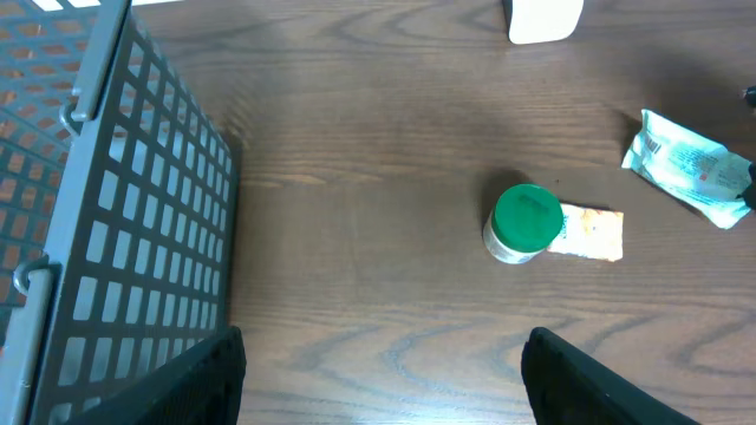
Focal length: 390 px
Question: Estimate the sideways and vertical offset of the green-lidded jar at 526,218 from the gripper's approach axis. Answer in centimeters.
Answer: Right 14.0 cm / down 9.5 cm.

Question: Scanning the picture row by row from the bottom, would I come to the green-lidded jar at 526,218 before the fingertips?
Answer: No.

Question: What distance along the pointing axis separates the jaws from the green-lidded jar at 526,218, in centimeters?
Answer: About 25.7 cm.

